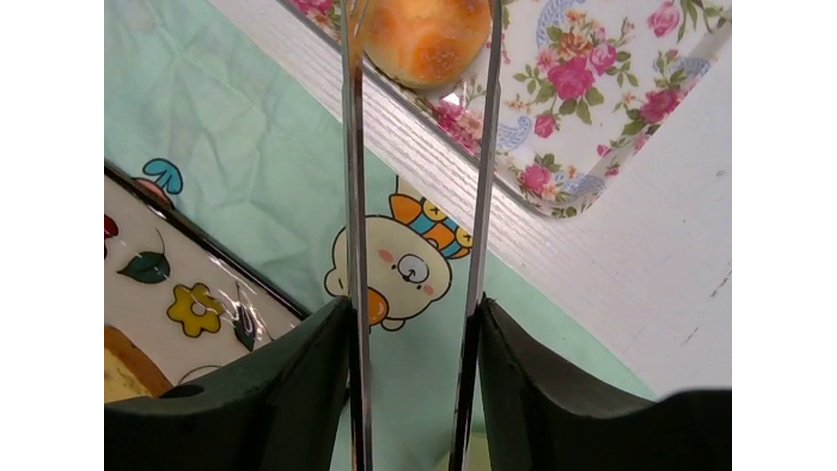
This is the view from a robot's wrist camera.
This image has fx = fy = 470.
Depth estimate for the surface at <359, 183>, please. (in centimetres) 27.9 centimeters
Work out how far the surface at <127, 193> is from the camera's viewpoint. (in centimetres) 26.5 centimeters
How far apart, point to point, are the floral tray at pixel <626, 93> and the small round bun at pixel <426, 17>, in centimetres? 12.6 centimeters
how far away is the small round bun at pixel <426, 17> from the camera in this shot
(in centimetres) 23.3 centimeters
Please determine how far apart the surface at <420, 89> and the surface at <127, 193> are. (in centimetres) 17.3 centimeters
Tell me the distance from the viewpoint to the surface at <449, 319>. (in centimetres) 28.5 centimeters
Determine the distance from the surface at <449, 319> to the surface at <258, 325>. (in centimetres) 11.2 centimeters
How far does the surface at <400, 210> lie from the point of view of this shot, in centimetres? 28.0 centimeters
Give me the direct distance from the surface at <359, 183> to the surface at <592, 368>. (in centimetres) 18.4 centimeters
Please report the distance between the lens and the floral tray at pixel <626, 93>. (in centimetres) 27.2 centimeters
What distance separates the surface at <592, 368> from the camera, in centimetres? 28.6 centimeters
